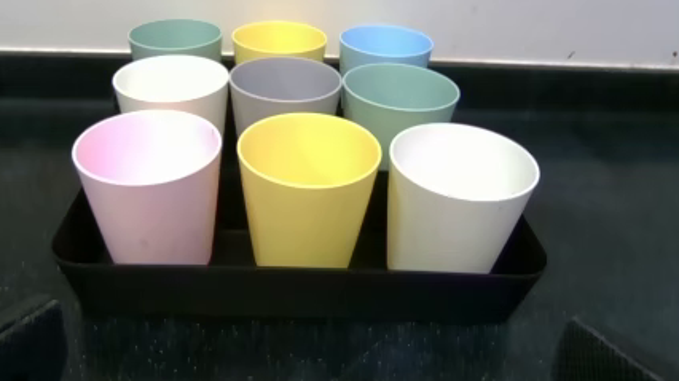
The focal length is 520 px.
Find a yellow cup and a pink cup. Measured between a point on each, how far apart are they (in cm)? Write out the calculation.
Yellow cup: at (311, 153), depth ≈ 30.1 cm
Pink cup: at (147, 152), depth ≈ 29.4 cm
Difference in the image plane ≈ 9.4 cm
Depth difference = 30.1 − 29.4 = 0.7 cm
Distance = √(difference in the image plane² + depth difference²) = √(9.4² + 0.7²) = 9.4 cm
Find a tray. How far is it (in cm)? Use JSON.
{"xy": [228, 289], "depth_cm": 27.1}
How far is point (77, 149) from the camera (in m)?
0.26
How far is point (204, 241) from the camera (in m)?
0.29
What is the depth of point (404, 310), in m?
0.28
